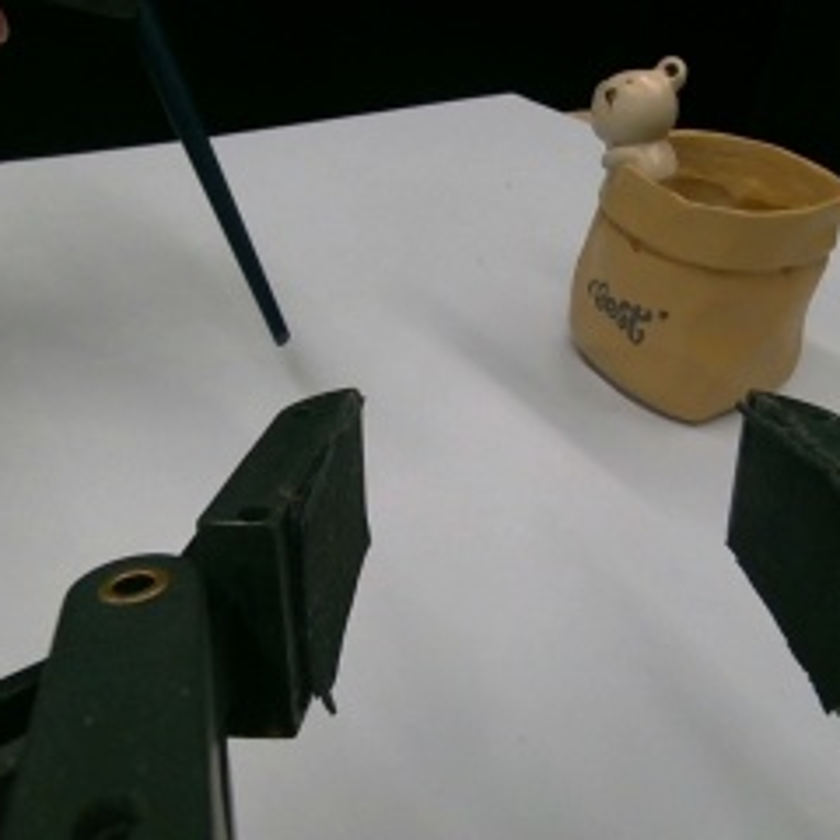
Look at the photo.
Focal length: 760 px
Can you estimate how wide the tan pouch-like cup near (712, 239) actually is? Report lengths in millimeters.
76
